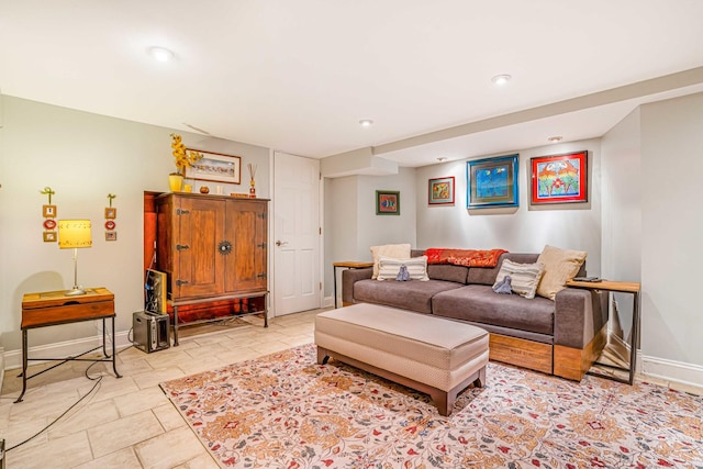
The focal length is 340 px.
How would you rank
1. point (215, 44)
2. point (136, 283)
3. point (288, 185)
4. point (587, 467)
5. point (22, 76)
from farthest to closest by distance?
1. point (288, 185)
2. point (136, 283)
3. point (22, 76)
4. point (215, 44)
5. point (587, 467)

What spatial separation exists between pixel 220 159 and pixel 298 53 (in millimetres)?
2359

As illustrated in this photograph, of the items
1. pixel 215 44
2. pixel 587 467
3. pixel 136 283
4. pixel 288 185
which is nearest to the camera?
pixel 587 467

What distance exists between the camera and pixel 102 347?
3.20m

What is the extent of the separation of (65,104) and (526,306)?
176 inches

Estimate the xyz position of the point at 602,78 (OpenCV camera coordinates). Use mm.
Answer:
(1864, -1158, 2510)

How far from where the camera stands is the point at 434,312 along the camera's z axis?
349 cm

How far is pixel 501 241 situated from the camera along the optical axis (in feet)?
14.4

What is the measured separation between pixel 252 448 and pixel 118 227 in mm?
2747

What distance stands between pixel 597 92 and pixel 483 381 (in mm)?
2479

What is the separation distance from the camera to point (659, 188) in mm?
2656

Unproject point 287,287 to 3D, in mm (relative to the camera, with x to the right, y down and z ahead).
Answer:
(-925, 759, 4863)

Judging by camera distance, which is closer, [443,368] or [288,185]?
[443,368]

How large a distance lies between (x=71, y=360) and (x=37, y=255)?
3.27 feet

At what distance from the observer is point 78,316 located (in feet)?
8.55

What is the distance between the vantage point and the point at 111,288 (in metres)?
3.42

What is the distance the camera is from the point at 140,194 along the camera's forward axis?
3.59 m

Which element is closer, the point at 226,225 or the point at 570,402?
the point at 570,402

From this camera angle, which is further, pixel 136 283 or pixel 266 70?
pixel 136 283

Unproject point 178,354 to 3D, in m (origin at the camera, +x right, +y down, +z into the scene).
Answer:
(-1.66, 1.15, 3.25)

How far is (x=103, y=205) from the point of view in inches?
132

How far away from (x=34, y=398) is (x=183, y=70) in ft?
8.33

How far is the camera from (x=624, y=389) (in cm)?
248
